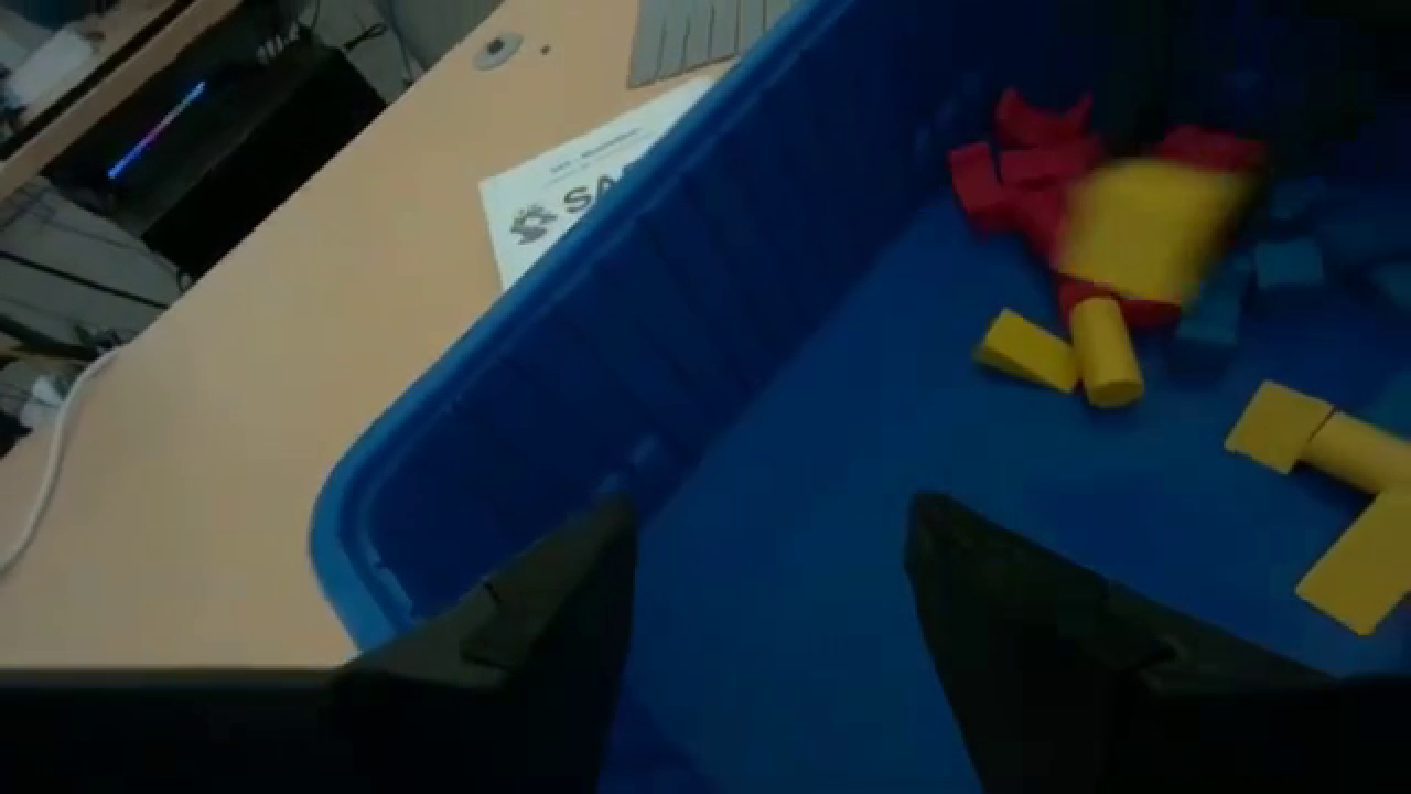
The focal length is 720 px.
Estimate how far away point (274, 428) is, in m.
0.695
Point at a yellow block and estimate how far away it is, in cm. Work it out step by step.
Position in the image: (1286, 415)
Endpoints: (1256, 460), (1299, 394)
Size in pixels = sqrt((1299 - 1256)**2 + (460 - 394)**2) = 79 px
True size ~ 3.9 cm
Distance = focal length * true size / size in pixels = 720 * 3.9 / 79 = 35.5 cm
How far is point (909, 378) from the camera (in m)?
0.478
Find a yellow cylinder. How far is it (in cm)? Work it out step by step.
Position in the image: (1114, 387)
Endpoints: (1088, 298), (1119, 404)
Size in pixels = sqrt((1119 - 1088)**2 + (404 - 298)**2) = 110 px
True size ~ 6.6 cm
Distance = focal length * true size / size in pixels = 720 * 6.6 / 110 = 43.2 cm
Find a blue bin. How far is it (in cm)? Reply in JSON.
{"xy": [717, 367], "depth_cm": 45.9}
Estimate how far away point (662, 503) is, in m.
0.489
